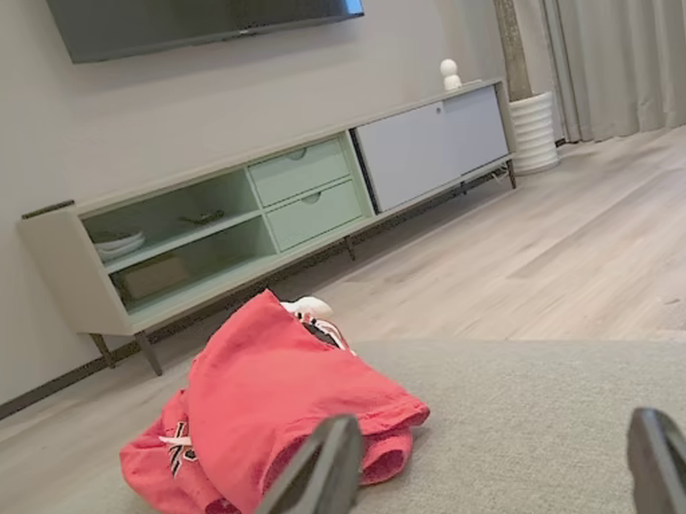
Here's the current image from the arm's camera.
Operator: Where along the depth axis is the garment @ x=264, y=408, counting from the camera? Round it. Write numbers in words.
Robot: thirty-eight centimetres
Operator: What's the distance from my viewpoint to the point at x=373, y=287? Round it. Write numbers in words.
Robot: two hundred twenty-five centimetres
